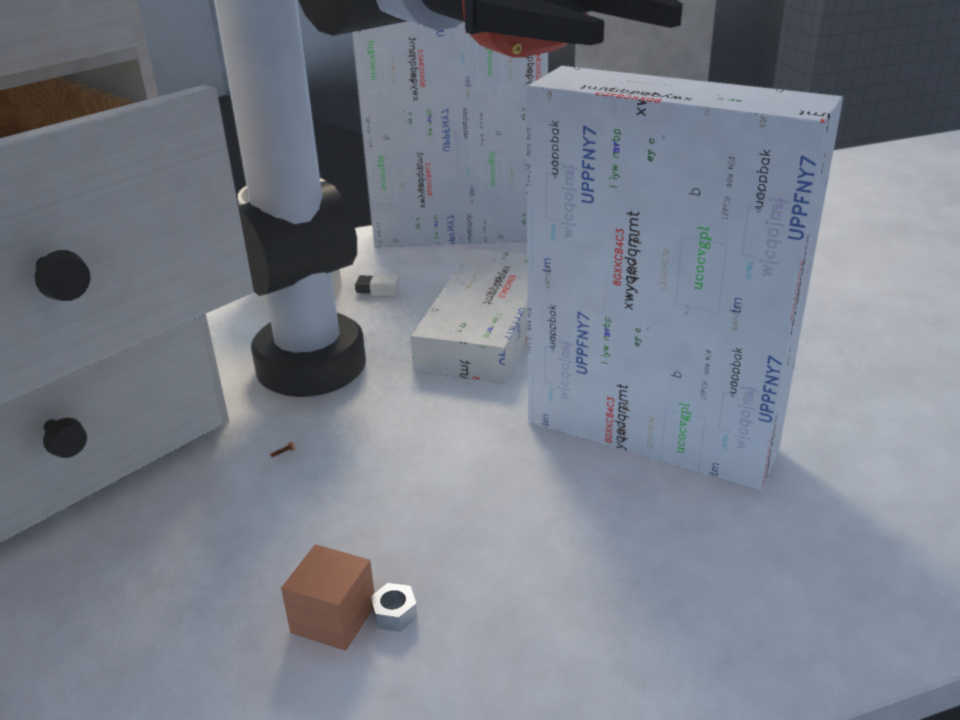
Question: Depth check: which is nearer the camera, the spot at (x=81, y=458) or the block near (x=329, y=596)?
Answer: The block near (x=329, y=596)

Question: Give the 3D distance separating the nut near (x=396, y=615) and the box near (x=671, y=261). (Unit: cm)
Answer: 29.1 centimeters

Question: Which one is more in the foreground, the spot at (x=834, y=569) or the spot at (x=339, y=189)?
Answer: The spot at (x=834, y=569)

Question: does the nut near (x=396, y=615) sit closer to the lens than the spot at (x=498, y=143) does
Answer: Yes

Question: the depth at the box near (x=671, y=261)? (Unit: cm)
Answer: 61.2 centimeters

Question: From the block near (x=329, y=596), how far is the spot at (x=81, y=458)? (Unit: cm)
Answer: 23.9 centimeters

